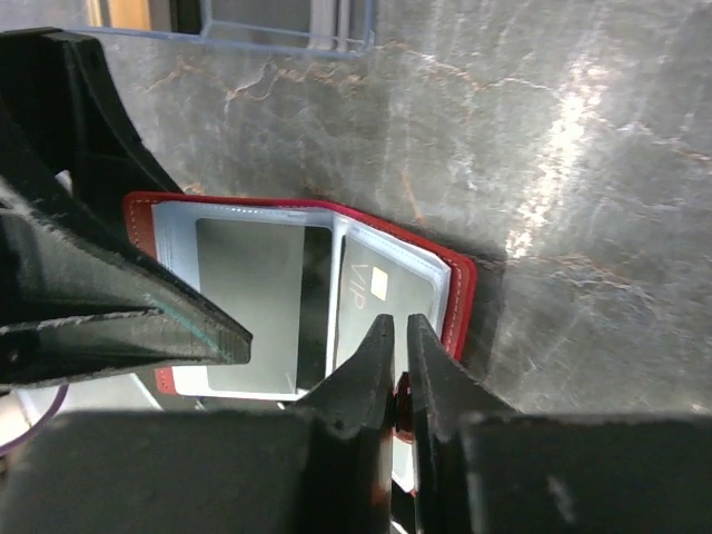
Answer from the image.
Left of the end effector or right of it, where's the wallet? Answer in a sentence. -> To reach the wallet, the hand has to go left.
Would a 0.096 m advance of the TCP along its approach vector fall short of the wallet? (yes/no) -> No.
How far the fingers are from the dark-faced credit card seen at 381,288? A rough figure will do. Reply in plain English. -> Distance from the fingertips to the dark-faced credit card seen at 381,288: 0.04 m.
